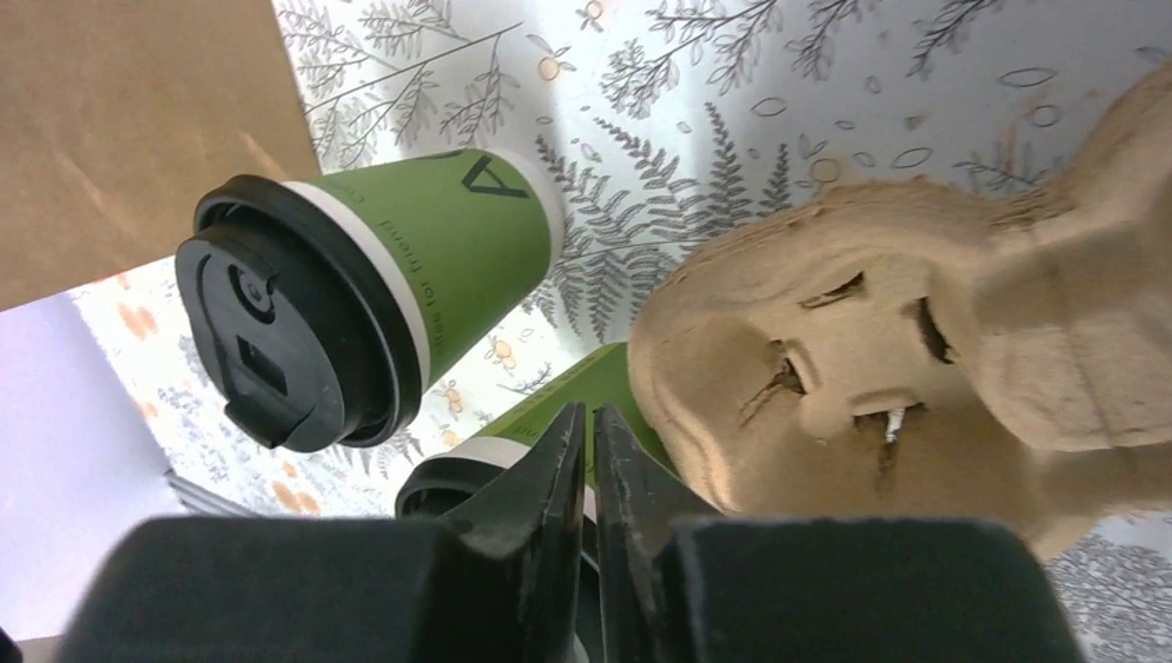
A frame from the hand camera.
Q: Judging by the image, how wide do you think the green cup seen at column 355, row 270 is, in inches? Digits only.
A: 3.3
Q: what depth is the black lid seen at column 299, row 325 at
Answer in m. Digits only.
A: 0.155
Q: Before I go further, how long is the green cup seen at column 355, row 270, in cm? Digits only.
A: 11.6
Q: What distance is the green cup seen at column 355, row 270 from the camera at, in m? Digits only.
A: 0.157
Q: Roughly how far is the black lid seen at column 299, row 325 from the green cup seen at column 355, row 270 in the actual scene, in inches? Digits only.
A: 0.8
